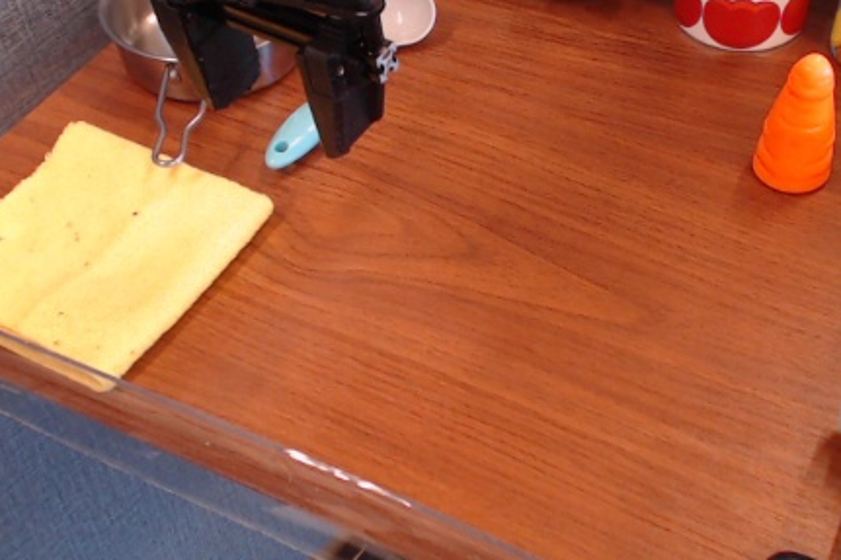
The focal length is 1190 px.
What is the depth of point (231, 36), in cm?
41.9
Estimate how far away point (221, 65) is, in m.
0.42
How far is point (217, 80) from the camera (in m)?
0.42
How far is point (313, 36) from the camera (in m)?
0.38
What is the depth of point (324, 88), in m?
0.38
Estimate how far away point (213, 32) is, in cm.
41.6
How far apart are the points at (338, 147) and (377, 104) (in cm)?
2.2
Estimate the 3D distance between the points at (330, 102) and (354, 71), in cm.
1.3
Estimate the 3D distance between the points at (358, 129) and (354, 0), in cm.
6.1
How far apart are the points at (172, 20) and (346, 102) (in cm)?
7.1
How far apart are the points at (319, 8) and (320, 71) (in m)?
0.02
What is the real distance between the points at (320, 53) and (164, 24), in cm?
7.2
